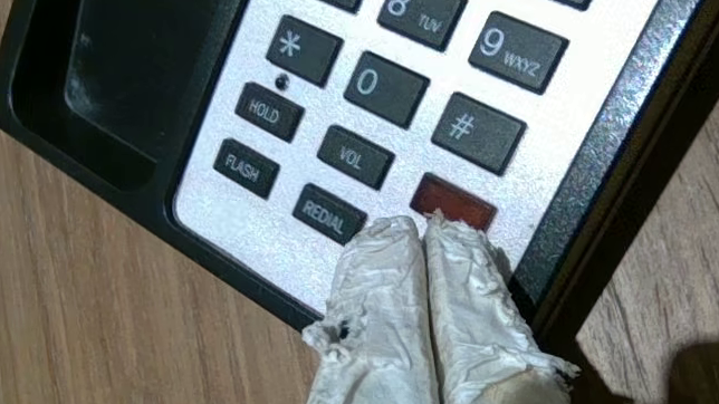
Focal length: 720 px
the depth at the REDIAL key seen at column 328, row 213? It's 14.0 cm away.
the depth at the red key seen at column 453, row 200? It's 13.0 cm away.
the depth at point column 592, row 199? It's 12.0 cm away.
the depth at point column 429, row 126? It's 13.3 cm away.
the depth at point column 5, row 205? It's 22.3 cm away.
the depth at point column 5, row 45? It's 18.4 cm away.
